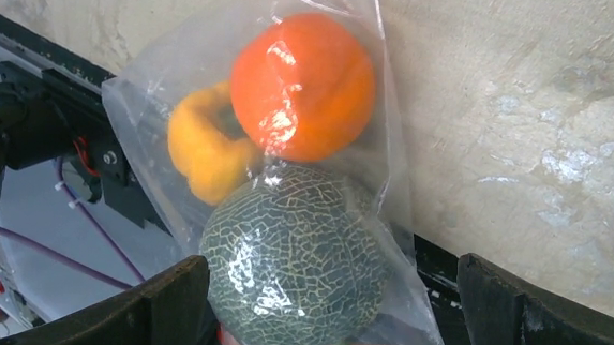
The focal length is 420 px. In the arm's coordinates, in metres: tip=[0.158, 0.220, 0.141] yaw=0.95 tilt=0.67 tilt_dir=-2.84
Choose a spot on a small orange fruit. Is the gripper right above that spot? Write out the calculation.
Small orange fruit: at (302, 81)
Going straight down, the gripper lands at: (452, 150)
Offset right in the image ≈ -0.055 m
Offset up in the image ≈ 0.046 m
Image right, in the arm's axes = (cos(yaw), sin(yaw)) = (cos(0.95), sin(0.95)) = (0.582, 0.813)
Image up, in the arm's axes = (-sin(yaw), cos(yaw)) = (-0.813, 0.582)
Move = offset right * image right + offset up * image up = -0.055 * (0.582, 0.813) + 0.046 * (-0.813, 0.582) = (-0.069, -0.018) m
Goal = tip + move = (0.158, 0.220) + (-0.069, -0.018) = (0.089, 0.202) m
Distance to move = sqrt((-0.069)^2 + (-0.018)^2) = 0.071 m
Lined up (within 0.02 m)? 0.071 >= 0.02, so no
